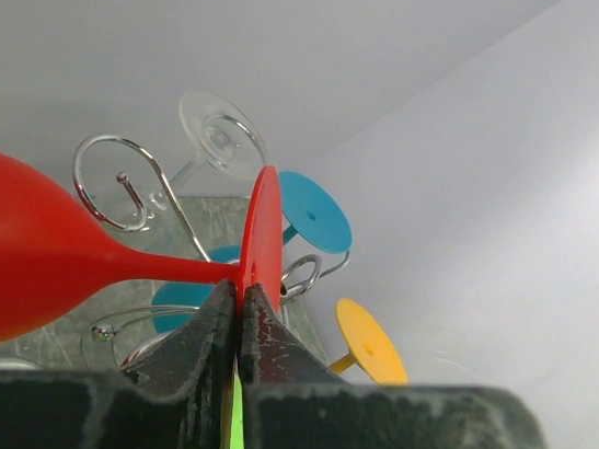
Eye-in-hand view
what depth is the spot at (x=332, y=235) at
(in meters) 0.343 m.
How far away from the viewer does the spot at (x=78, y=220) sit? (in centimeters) 15.7 cm or so.
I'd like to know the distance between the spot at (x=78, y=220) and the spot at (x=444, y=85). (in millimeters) Approximately 808 mm.
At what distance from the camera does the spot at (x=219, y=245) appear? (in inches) About 32.3 in.
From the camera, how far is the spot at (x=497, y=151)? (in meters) The depth is 0.823 m.
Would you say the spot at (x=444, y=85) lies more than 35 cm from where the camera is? Yes
